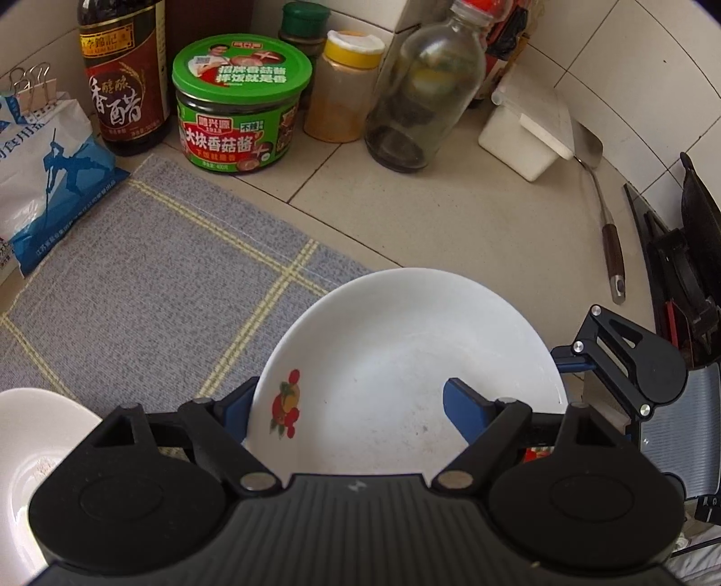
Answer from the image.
Find the distance between the grey checked mat near (158, 289) and the camera. [centimeters] Digits only.
18.0
Which is at a greater distance from the camera, the yellow-capped jar near (347, 90) or the white plate near (406, 352)?
yellow-capped jar
Check whether the distance from the camera to the spatula near (609, 226) exceeds 80 cm.
no
What's the range from the camera to the green-lidded jar near (239, 108) (centimeters)? Digits only.
17.9
Give me the range from the camera to the vinegar bottle near (126, 90). [centimeters] Digits only.
16.0
depth from camera for the white box near (523, 131)
[centimeters] Digits only.
29.6
Compute the depth of point (506, 199) in camera coordinates. [centimeters] Digits only.
31.5
So is point (386, 279) further from the camera than 30 cm, would you say?
no
